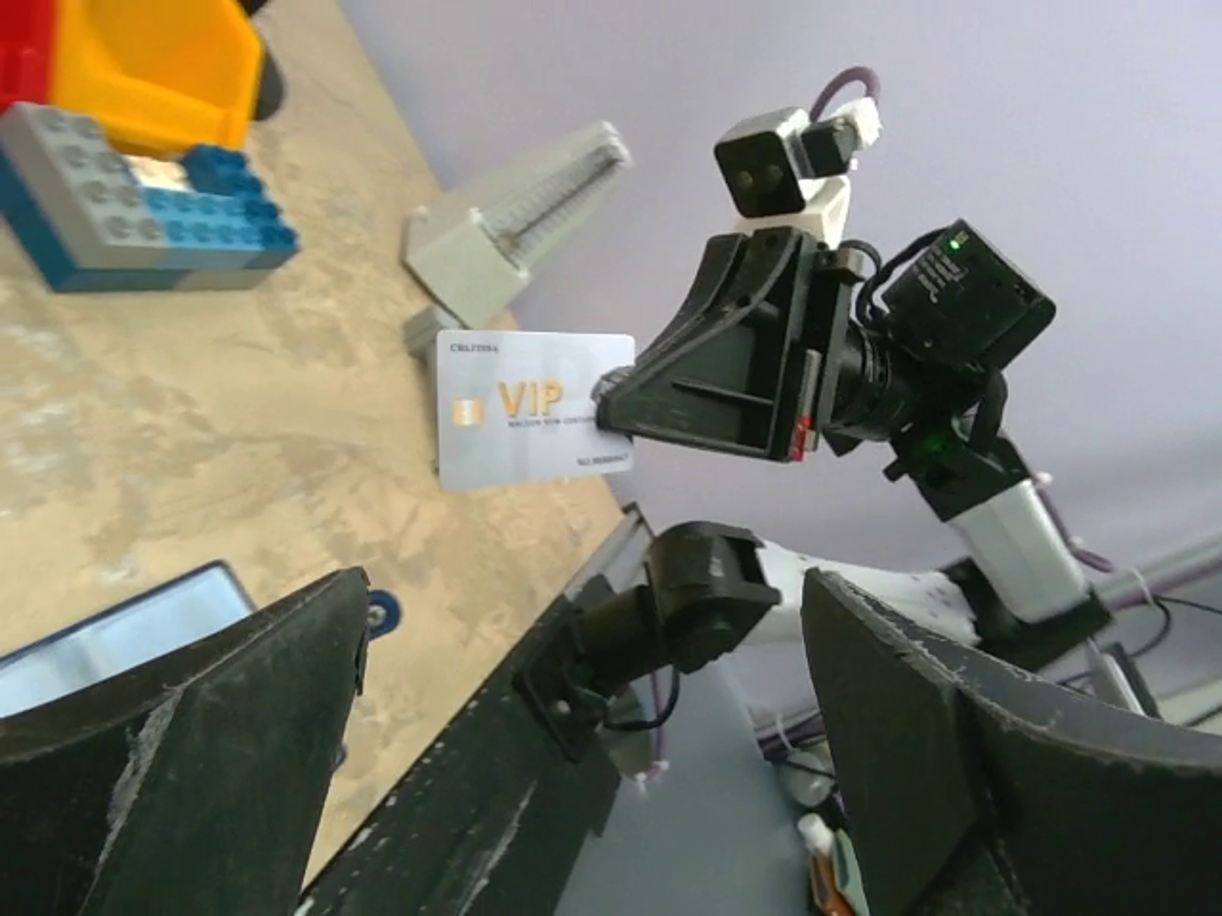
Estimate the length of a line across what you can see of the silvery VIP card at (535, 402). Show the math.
Physical size ≈ 5.3 cm
Edge pixels: (535, 333), (535, 479)
Size in the image = 479 − 333 = 146 px
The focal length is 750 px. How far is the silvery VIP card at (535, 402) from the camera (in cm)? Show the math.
Distance from the camera = focal length × physical size / size in the image = 750 × 5.3 / 146 = 27.2 cm
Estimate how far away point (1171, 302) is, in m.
0.68
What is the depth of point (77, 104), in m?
0.32
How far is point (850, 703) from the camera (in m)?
0.12
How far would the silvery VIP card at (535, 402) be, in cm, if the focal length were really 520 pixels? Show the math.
Distance from the camera = focal length × physical size / size in the image = 520 × 5.3 / 146 = 18.9 cm
